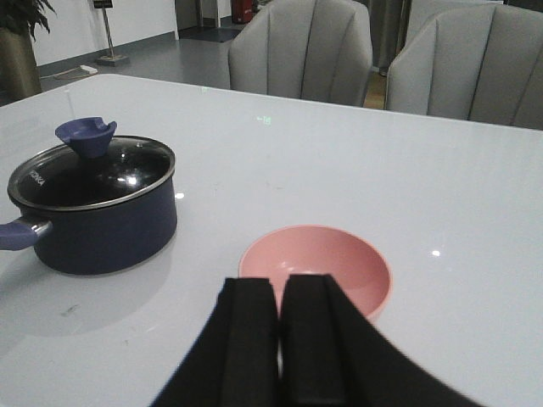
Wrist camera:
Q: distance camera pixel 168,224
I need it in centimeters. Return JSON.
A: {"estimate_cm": 47.0}
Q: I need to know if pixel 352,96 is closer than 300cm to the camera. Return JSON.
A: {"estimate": true}
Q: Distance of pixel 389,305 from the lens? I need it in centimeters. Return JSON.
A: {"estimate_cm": 40.9}
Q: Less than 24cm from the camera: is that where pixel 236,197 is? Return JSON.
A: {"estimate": false}
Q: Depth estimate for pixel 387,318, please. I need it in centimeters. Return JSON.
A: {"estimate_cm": 39.4}
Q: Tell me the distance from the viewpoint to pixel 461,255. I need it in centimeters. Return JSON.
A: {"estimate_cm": 47.6}
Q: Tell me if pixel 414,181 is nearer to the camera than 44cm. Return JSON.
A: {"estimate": false}
